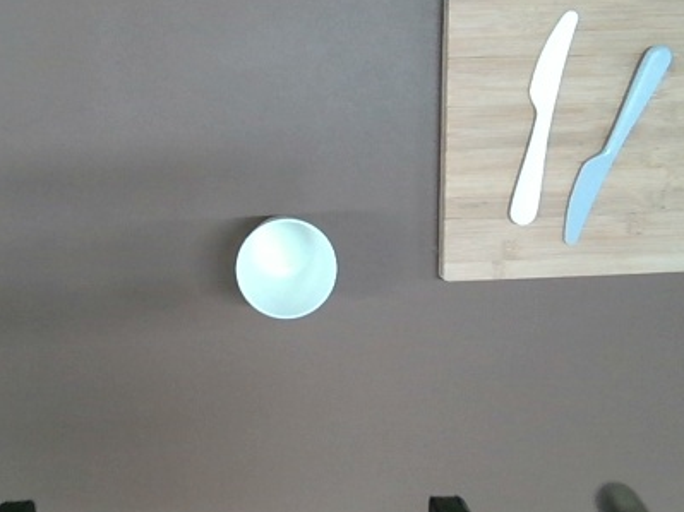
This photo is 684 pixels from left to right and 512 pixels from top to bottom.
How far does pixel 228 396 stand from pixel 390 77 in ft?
1.03

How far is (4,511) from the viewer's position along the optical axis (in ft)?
0.44

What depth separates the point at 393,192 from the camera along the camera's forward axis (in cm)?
57.9

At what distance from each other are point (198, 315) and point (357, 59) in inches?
10.16

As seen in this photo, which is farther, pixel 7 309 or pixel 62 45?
pixel 7 309

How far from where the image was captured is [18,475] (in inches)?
23.12

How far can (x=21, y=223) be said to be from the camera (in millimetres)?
541

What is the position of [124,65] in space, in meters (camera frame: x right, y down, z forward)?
(-0.177, -0.155, 0.527)

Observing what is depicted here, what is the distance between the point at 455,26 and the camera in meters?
0.55

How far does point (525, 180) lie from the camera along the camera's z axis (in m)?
0.57

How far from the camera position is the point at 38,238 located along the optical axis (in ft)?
1.79

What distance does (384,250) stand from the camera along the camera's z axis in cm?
58.9

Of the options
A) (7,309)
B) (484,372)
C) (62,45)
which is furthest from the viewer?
(484,372)

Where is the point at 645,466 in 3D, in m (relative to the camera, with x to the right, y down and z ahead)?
(0.293, 0.205, 0.668)

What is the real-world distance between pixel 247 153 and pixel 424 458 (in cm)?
33.0

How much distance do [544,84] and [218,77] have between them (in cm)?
26.7

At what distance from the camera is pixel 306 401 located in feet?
2.00

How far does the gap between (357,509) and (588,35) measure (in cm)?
47.0

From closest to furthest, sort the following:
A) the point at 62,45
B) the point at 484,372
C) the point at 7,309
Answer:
the point at 62,45 < the point at 7,309 < the point at 484,372

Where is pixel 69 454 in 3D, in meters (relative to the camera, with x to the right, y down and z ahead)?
(-0.253, 0.185, 0.590)

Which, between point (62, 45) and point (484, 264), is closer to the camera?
point (62, 45)

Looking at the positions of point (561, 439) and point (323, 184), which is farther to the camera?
point (561, 439)

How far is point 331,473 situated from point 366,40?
39.3cm
